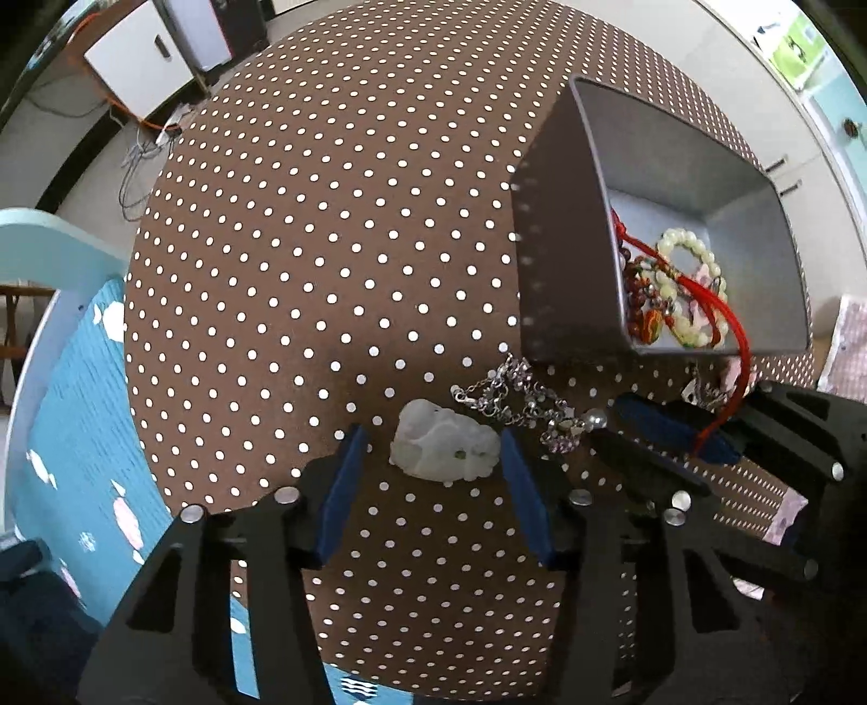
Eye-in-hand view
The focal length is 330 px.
viewer distance to the pearl located at (595, 420) (cm) ... 14.5
the pale jade pendant located at (442, 447) length (cm) ... 4.6
nearer of the pale jade pendant located at (442, 447) and the grey metal box located at (563, 281) ... grey metal box
